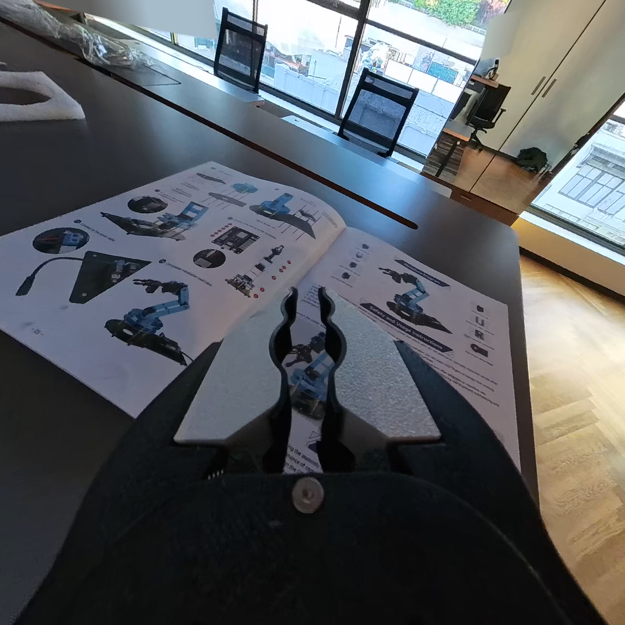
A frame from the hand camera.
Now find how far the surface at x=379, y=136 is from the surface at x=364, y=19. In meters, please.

1.543 m

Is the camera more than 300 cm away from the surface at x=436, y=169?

no

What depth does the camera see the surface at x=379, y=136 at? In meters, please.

2.004 m

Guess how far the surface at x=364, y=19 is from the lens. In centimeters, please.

250.7 cm

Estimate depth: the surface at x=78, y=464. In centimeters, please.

12.9 cm

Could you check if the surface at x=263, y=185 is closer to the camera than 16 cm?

no

